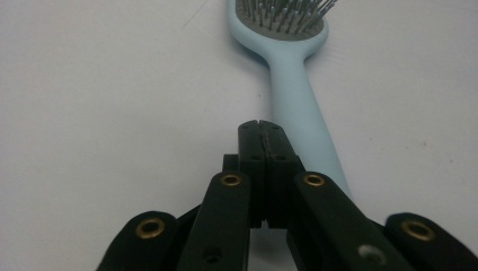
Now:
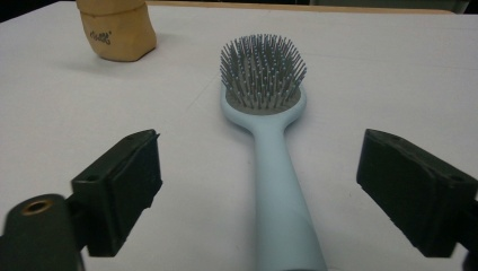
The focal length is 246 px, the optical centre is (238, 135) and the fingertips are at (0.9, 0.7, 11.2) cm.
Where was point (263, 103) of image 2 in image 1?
[283, 25]
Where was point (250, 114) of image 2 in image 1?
[267, 37]
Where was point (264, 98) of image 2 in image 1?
[285, 20]
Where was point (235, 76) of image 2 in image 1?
out of view
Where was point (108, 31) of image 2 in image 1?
out of view
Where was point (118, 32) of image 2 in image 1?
out of view
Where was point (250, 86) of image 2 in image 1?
[271, 2]
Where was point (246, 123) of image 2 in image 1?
[260, 47]
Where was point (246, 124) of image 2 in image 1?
[260, 48]
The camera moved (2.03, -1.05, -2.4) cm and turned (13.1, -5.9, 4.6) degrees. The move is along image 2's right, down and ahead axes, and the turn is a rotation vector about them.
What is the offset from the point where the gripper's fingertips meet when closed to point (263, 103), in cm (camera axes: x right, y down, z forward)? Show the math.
Same point in image 1: (283, 25)
Lens distortion: small
Corrected for the turn = (283, 25) rotated by (-13.1, 5.9, -4.6) degrees = (299, 82)
Parallax in x = 299 - 263 = 36 px
Pixels from centre = 299 - 238 = 61 px
Depth = (focal length * move right - pixels from centre * move ahead) / parallax = (246 * 2.03 - 61 * (-2.4)) / 36 = (499.38 - (-146.4)) / 36 = 645.78 / 36 = 17.9 cm
Right of the camera = (x - centre x) * depth / focal length = (263 - 238) * 17.9 / 246 = 1.8 cm
Down from the camera = (y - centre y) * depth / focal length = (103 - 135) * 17.9 / 246 = -2.3 cm
Offset = (right, down, depth) - fingertips = (1.8, -2.3, 17.9) - (0.9, 0.7, 11.2) = (0.9, -3.0, 6.7) cm
Is that point where the fingertips would close? no
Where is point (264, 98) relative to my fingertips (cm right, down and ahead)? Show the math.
Same point in image 1: (285, 20)
Lens distortion: small
Corrected for the turn = (285, 20) rotated by (-13.1, 5.9, -4.6) degrees = (300, 77)
Parallax in x = 300 - 264 = 36 px
Pixels from centre = 300 - 238 = 62 px
Depth = (focal length * move right - pixels from centre * move ahead) / parallax = (246 * 2.03 - 62 * (-2.4)) / 36 = (499.38 - (-148.8)) / 36 = 648.18 / 36 = 18.0 cm
Right of the camera = (x - centre x) * depth / focal length = (264 - 238) * 18.0 / 246 = 1.9 cm
Down from the camera = (y - centre y) * depth / focal length = (98 - 135) * 18.0 / 246 = -2.7 cm
Offset = (right, down, depth) - fingertips = (1.9, -2.7, 18.0) - (0.9, 0.7, 11.2) = (1.0, -3.4, 6.8) cm
Is that point where the fingertips would close? no
